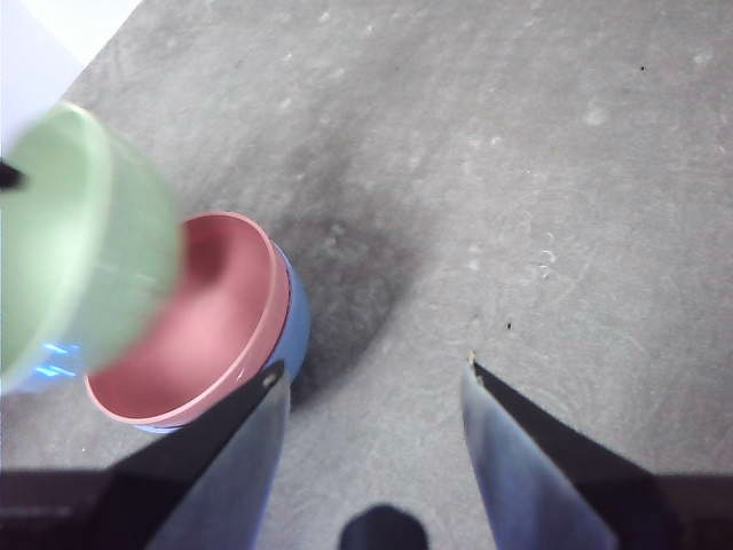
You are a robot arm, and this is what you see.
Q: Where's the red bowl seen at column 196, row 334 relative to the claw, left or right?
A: left
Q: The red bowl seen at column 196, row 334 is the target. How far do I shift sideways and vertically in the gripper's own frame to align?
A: 5.2 inches to the left, 4.3 inches down
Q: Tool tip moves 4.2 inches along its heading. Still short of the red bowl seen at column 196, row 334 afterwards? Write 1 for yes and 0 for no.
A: 1
